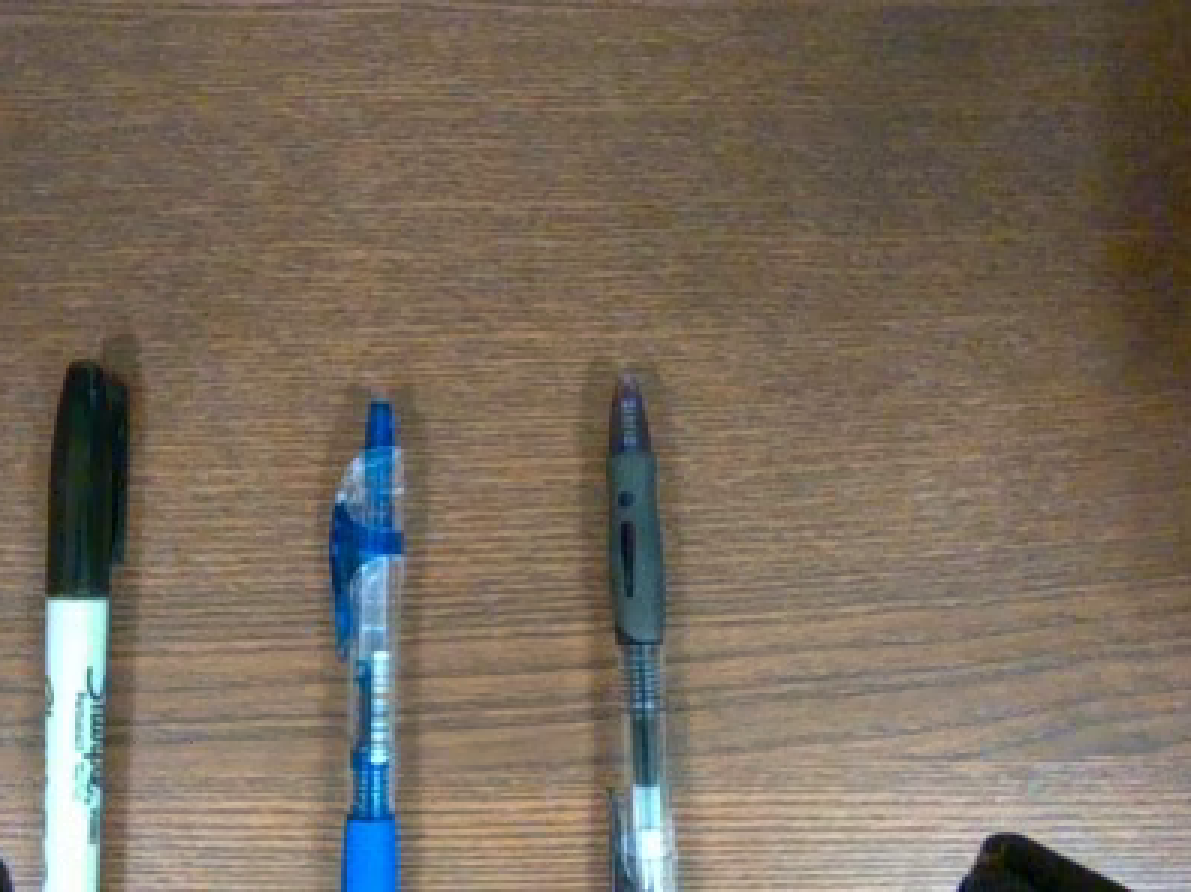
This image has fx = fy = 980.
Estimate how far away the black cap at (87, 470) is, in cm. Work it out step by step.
Actual size ≈ 4.9 cm
Opposite edges: (83, 596), (92, 364)
Size in pixels = √((92 − 83)² + (596 − 364)²) = 232 px
Depth = focal length × actual size / size in pixels = 980 × 4.9 / 232 = 20.7 cm
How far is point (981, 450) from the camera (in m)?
0.216
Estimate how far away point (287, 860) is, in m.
0.215
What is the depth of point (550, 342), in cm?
21.7
